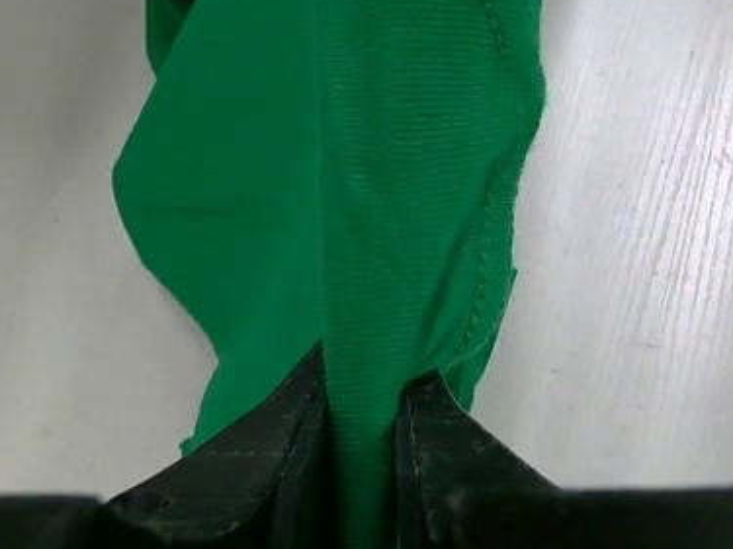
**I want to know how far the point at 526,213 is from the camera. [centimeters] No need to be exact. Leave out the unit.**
33

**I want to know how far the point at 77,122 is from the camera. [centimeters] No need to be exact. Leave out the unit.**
33

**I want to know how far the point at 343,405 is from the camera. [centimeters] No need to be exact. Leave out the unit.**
11

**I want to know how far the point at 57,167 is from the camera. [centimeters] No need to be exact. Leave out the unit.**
33

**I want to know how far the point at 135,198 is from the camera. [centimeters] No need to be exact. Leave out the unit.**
29

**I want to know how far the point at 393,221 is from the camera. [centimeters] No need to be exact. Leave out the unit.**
11

